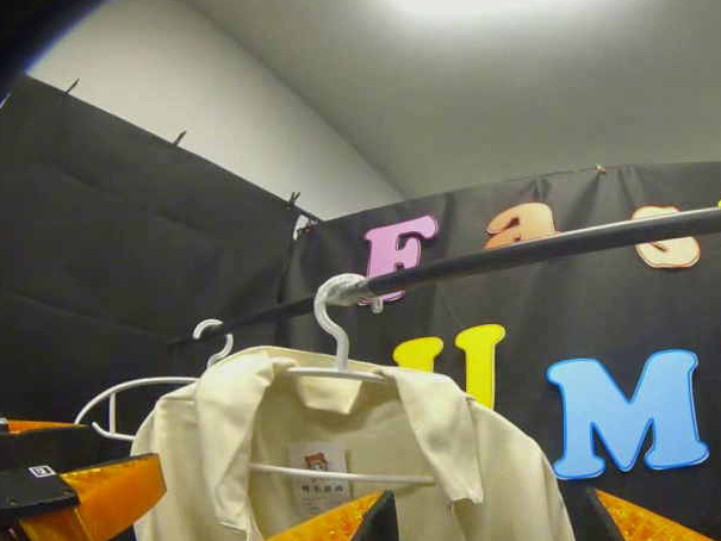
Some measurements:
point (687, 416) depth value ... 54.9 cm
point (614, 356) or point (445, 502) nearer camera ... point (445, 502)
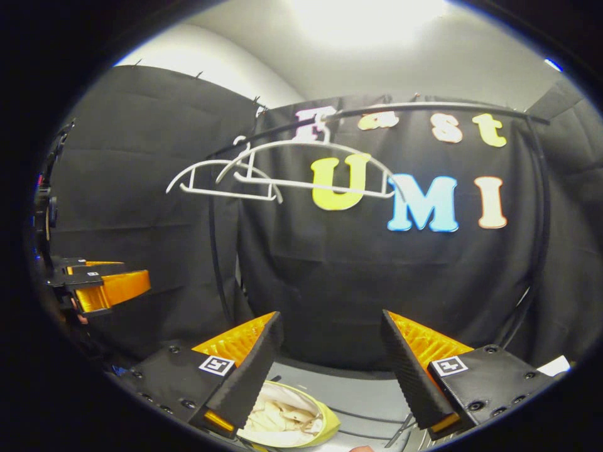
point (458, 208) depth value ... 69.8 cm
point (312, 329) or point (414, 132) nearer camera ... point (414, 132)
